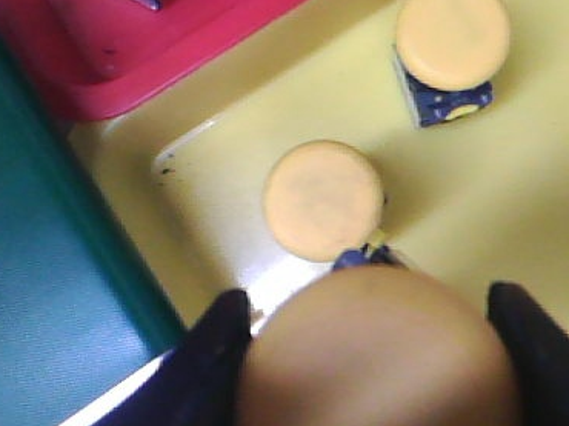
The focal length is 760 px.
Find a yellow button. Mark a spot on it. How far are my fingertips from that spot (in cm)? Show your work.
Where the fingertips would meet: at (386, 346), depth ~ 11.7 cm
Yellow button: at (452, 25), depth ~ 24.3 cm
Ahead = object depth - fingertip depth = 24.3 - 11.7 = 12.6 cm
Right of the fingertips ~ 2.5 cm
Down from the fingertips ~ -6.8 cm
Distance = sqrt(ahead**2 + right**2 + down**2) = sqrt(12.6**2 + 2.5**2 + (-6.8)**2) = 14.5 cm
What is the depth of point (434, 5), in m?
0.244
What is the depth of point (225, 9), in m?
0.321
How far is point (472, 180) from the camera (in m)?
0.308
